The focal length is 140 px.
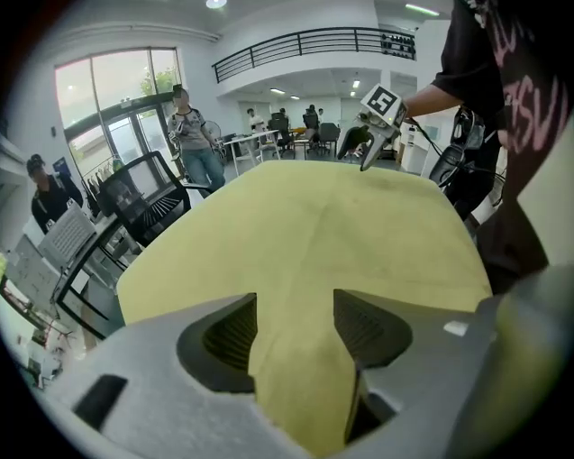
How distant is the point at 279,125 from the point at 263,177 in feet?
10.441

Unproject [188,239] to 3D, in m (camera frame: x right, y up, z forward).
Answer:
(-0.213, -0.022, 0.261)

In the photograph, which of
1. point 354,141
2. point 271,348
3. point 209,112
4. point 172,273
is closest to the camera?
point 271,348

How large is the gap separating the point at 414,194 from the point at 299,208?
0.316 m

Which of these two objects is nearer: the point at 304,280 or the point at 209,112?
the point at 304,280

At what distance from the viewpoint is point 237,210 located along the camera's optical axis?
1.033 ft

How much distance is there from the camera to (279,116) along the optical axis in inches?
103.49

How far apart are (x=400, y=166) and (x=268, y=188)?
348.8 cm

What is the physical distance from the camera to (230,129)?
428.2 cm

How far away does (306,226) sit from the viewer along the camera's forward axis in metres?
0.245

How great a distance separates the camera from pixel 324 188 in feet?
1.121

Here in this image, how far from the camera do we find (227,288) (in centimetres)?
17.5

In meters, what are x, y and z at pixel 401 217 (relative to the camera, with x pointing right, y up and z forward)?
(0.230, 0.023, 0.225)

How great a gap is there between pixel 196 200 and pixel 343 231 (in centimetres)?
278.0

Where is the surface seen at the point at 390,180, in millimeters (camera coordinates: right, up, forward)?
(311, 147, 337)

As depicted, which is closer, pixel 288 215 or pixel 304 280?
pixel 304 280

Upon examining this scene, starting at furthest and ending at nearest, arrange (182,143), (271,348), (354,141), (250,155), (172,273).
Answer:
(250,155), (182,143), (354,141), (172,273), (271,348)

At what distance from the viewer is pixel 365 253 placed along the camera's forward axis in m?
0.184

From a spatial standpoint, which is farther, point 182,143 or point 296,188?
point 182,143

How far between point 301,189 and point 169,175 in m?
0.979

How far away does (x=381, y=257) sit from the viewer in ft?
0.572

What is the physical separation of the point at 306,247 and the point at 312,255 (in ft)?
0.058

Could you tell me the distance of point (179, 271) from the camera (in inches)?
7.92
